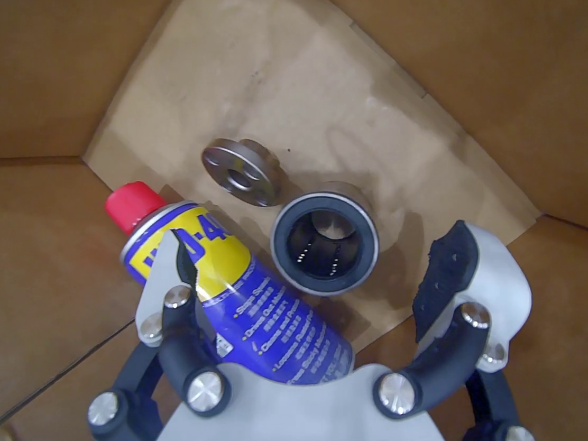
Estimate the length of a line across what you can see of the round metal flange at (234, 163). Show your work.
Real size ≈ 4.9 cm
Endpoints: (206, 147), (279, 188)
Size in pixels = sqrt((279 - 206)^2 + (188 - 147)^2) = 84 px
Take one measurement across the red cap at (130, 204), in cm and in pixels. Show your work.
Real size ≈ 3.1 cm
Endpoints: (113, 219), (150, 188)
Size in pixels = sqrt((150 - 113)^2 + (219 - 188)^2) = 48 px
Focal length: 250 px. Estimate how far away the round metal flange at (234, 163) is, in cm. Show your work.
Depth = focal length * real size / size in pixels = 250 * 4.9 / 84 = 14.6 cm
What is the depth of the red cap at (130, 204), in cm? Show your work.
Depth = focal length * real size / size in pixels = 250 * 3.1 / 48 = 16.1 cm
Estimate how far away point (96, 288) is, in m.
0.149
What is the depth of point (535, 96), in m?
0.087
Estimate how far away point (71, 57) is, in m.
0.144
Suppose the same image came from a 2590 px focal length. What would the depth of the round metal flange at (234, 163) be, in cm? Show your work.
Depth = focal length * real size / size in pixels = 2590 * 4.9 / 84 = 151.1 cm
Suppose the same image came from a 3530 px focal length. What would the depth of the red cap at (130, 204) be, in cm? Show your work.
Depth = focal length * real size / size in pixels = 3530 * 3.1 / 48 = 228.0 cm
